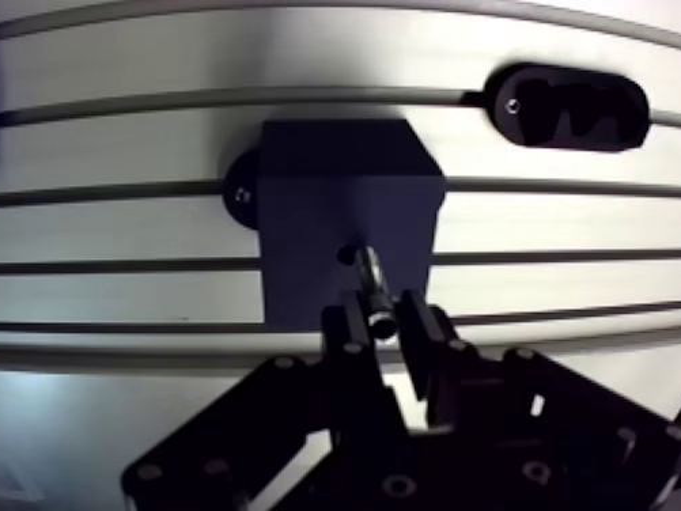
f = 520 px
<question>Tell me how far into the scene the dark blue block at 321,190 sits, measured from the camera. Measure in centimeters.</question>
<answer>20.4 centimeters</answer>
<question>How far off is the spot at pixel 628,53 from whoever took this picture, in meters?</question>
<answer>0.249 meters</answer>
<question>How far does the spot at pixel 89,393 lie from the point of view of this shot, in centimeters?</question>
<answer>33.6 centimeters</answer>
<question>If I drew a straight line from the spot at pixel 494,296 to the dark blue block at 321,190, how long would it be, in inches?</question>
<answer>7.0 inches</answer>
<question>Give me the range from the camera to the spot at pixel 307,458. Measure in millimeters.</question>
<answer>393 millimeters</answer>
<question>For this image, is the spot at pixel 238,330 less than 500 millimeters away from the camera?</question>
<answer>yes</answer>
